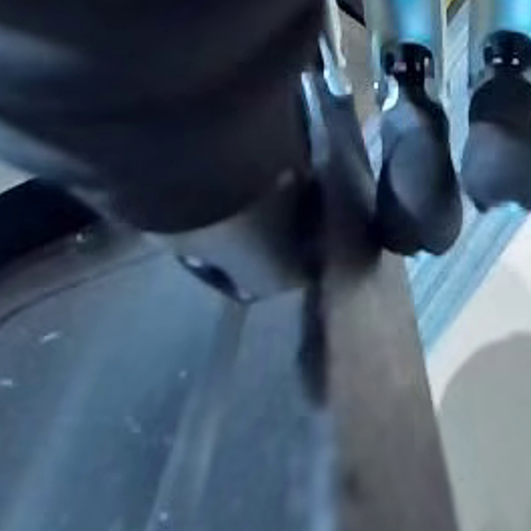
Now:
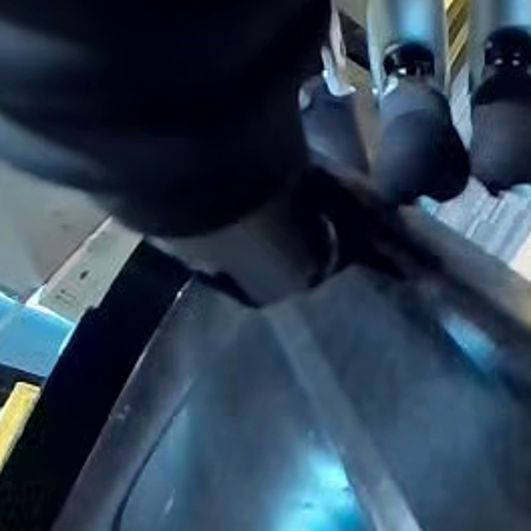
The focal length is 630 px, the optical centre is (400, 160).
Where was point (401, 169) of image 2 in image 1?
moved
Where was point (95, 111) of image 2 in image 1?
on the gripper
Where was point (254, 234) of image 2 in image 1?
on the gripper
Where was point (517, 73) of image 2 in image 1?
on the gripper
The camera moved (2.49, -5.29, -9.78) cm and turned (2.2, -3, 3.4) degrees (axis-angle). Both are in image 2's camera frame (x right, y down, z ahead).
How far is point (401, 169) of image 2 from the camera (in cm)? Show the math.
Same point in image 1: it moved, so can't triangulate
Estimated depth: about 10.7 cm
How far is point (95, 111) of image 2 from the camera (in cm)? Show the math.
Same point in image 1: it moves with the camera, so can't triangulate
Estimated depth: about 6.3 cm
